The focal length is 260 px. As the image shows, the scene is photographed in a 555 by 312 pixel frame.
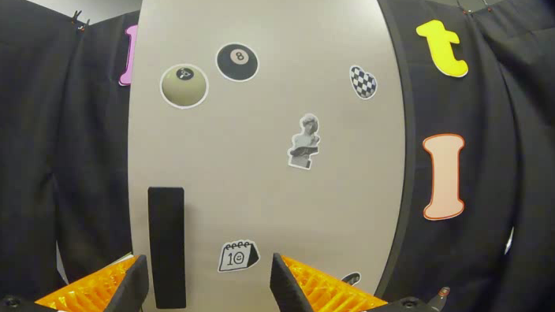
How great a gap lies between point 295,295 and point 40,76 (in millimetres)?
1174

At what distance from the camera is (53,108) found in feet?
2.41

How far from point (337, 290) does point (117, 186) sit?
2.782 ft

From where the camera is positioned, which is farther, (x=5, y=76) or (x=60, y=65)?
(x=60, y=65)

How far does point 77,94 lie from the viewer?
2.529 ft

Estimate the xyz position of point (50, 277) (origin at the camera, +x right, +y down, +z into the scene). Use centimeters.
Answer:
(-88.5, 59.4, 62.8)

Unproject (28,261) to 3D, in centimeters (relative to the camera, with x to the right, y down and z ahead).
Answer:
(-90.4, 47.8, 55.0)

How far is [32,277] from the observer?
0.54 m

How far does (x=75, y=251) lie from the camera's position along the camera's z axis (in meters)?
0.73

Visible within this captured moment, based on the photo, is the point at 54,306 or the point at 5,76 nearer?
the point at 54,306

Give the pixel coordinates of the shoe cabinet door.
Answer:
[265, 180]

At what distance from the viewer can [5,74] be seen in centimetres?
49.0

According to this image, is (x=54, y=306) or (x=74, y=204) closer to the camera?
(x=54, y=306)

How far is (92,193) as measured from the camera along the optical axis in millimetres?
741

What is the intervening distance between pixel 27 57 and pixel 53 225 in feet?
2.67

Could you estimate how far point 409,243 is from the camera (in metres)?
0.78

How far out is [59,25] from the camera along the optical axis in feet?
2.33

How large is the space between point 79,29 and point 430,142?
1598 mm
